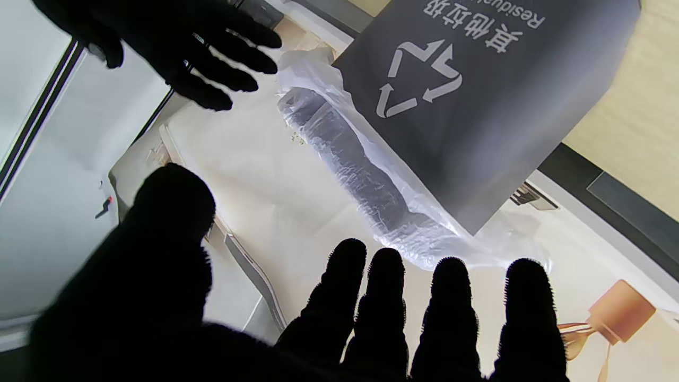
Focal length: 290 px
Query: what's the real distance the spot at [484, 328] to the spot at [306, 253]
Measure in cm. Tell me briefly.
Result: It comes to 38.5 centimetres.
Query: Of the spot at [306, 253] and the spot at [582, 83], which sits deeper in the scene? Tell me briefly.
Result: That would be the spot at [306, 253].
Query: distance camera the spot at [493, 142]
Measure in cm. Tell me briefly.
Result: The depth is 22.1 centimetres.
